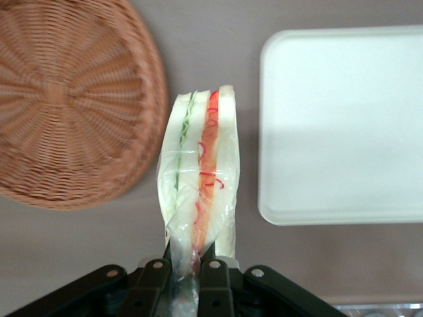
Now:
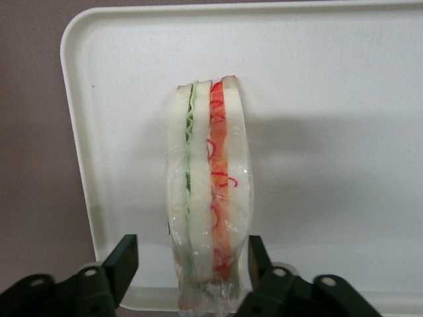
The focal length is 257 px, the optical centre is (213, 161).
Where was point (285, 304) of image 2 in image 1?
on the gripper
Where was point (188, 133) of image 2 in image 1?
moved
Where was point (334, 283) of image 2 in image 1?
on the gripper
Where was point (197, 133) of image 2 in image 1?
moved
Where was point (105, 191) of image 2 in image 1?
[267, 142]
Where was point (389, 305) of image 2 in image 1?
out of view
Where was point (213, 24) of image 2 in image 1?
[349, 38]
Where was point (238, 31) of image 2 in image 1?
[363, 41]
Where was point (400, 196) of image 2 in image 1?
out of view
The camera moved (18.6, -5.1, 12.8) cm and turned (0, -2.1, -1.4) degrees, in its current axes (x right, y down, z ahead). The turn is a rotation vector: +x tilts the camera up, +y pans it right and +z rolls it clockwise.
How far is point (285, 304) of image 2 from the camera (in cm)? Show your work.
In image 1: it moves with the camera, so can't triangulate
Depth by eye ≈ 9.3 cm
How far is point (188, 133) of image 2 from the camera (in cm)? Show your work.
In image 1: it moved, so can't triangulate
Depth by eye ≈ 16.4 cm
